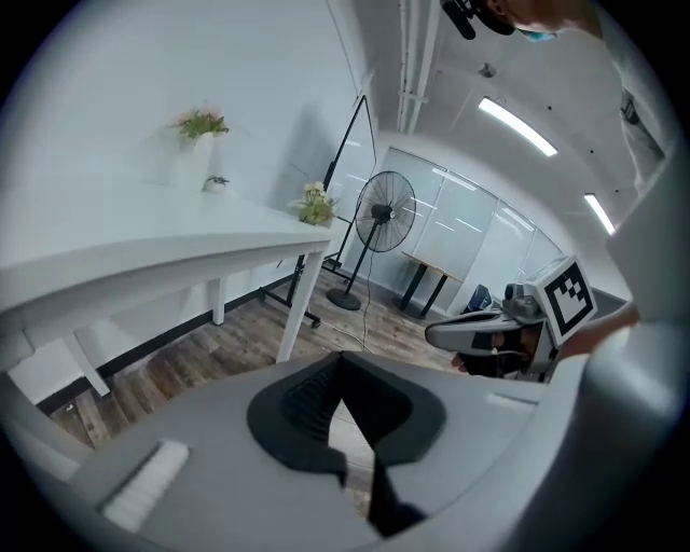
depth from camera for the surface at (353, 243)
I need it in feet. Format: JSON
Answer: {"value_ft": 9.9}
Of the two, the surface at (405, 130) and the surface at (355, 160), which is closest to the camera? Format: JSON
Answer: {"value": "surface at (355, 160)"}
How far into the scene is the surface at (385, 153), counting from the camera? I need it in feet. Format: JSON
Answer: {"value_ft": 8.1}
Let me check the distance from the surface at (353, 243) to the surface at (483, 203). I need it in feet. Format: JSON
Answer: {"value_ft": 8.4}
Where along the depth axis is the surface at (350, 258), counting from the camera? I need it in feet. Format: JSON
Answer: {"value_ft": 10.1}
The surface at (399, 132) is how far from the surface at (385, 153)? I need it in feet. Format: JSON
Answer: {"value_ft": 1.7}
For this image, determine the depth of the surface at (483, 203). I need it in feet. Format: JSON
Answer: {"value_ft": 7.3}
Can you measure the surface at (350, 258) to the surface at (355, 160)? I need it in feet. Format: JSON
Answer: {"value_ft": 6.4}
